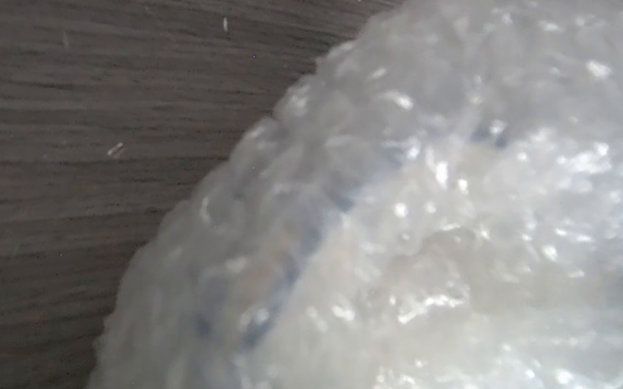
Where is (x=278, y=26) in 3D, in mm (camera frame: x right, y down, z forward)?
(-9, -42, 131)

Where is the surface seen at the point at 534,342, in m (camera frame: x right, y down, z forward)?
(0.043, 0.028, 0.121)

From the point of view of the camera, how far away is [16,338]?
0.291 ft

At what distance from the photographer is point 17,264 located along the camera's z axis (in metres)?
0.09

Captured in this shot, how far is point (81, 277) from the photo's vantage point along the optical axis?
0.10 meters

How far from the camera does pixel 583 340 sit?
0.12m

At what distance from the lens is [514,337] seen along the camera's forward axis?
0.390ft

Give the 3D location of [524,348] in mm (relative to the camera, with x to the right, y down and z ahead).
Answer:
(41, 29, 120)

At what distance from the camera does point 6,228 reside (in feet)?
0.27

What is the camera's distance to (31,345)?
0.299 ft

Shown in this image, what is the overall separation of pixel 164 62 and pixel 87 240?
4.1 cm

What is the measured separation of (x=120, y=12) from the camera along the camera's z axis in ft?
0.31

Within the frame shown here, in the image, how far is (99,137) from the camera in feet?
0.31
